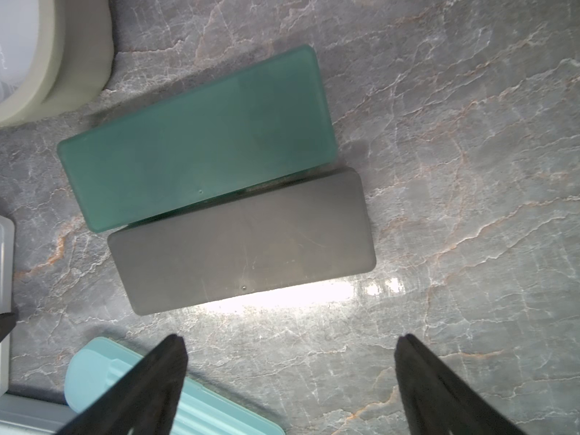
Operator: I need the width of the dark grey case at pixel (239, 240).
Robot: 0.066 m
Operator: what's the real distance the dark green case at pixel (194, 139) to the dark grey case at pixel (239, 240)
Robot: 0.070 m
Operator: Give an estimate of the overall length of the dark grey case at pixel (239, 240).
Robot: 0.188 m
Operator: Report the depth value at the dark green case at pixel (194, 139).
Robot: 0.160 m
